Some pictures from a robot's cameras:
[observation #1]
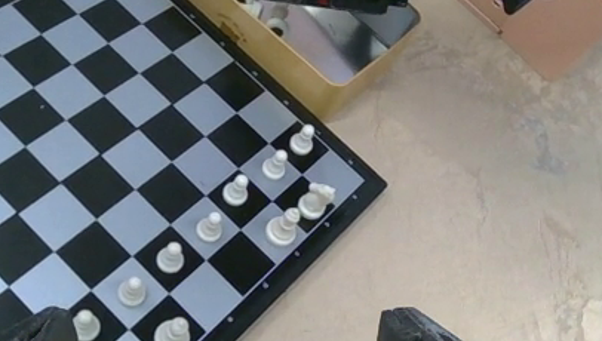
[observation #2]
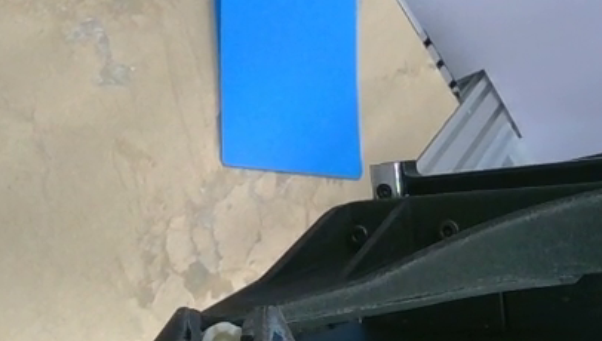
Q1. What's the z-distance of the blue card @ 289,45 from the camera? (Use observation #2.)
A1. That's 0.593 m.

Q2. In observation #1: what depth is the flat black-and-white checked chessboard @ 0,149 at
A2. Approximately 0.378 m.

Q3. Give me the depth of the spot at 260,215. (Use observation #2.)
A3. The camera is 0.540 m from the spot at 260,215.

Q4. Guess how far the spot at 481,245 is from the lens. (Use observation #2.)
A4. Maybe 0.160 m.

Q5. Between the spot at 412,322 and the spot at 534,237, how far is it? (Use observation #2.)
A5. It comes to 0.041 m.

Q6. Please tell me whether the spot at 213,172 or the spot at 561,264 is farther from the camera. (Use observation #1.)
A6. The spot at 561,264, I'd say.

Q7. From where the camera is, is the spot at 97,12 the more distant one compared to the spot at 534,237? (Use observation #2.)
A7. Yes.

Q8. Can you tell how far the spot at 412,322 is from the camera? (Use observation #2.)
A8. Close to 0.178 m.

